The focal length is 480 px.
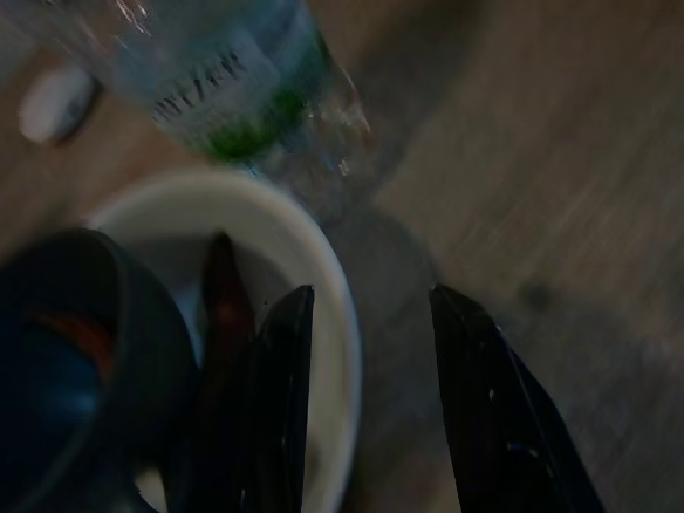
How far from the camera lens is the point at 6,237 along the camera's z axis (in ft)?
1.025

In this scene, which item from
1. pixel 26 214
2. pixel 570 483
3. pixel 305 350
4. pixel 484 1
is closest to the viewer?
pixel 570 483

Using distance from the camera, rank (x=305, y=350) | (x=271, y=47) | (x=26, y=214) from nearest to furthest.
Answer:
(x=305, y=350) < (x=271, y=47) < (x=26, y=214)

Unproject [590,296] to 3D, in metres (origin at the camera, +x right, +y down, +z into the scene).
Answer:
(0.075, 0.012, 0.143)

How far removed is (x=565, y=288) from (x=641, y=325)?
23mm

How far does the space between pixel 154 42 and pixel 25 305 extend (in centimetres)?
11.4

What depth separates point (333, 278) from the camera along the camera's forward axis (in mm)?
141

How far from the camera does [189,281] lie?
7.81 inches

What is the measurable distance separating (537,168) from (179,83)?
12.1 cm

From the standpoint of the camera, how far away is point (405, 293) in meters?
0.171

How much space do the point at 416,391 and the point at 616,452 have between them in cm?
5.7

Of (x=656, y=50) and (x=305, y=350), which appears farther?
(x=656, y=50)

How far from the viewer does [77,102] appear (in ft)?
1.075

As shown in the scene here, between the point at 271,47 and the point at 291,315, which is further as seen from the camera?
the point at 271,47

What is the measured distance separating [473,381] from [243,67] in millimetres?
101

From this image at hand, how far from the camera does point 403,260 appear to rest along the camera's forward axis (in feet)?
0.579

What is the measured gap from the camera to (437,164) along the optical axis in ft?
0.614

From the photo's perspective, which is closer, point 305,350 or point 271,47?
point 305,350

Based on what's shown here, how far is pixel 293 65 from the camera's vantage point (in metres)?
0.139

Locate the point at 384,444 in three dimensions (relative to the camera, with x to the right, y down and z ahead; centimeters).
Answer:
(1.4, 5.9, 15.1)

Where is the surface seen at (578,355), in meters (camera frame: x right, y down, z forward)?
(0.069, 0.029, 0.139)

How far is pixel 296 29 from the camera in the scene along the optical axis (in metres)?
0.136

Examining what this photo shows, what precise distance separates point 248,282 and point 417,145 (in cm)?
8.8
